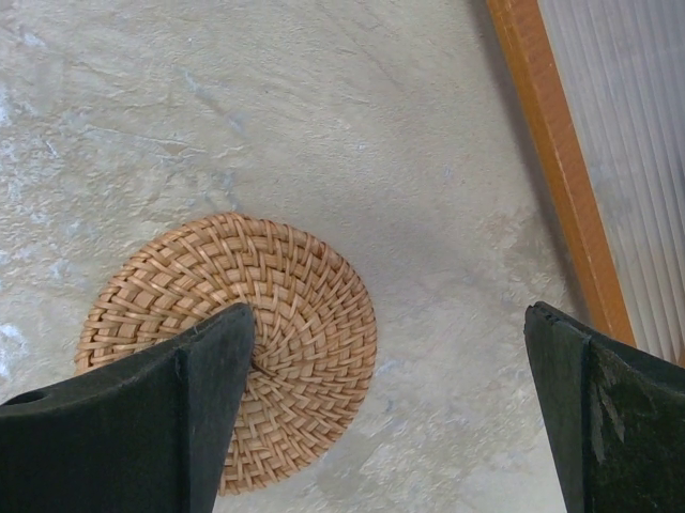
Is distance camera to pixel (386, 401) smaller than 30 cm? yes
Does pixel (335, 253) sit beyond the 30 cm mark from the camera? no
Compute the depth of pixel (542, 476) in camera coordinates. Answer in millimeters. 243 mm
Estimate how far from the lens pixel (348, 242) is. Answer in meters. 0.176 m
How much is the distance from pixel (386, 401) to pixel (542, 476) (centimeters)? 12.0 cm
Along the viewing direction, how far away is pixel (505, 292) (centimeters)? 21.2 cm
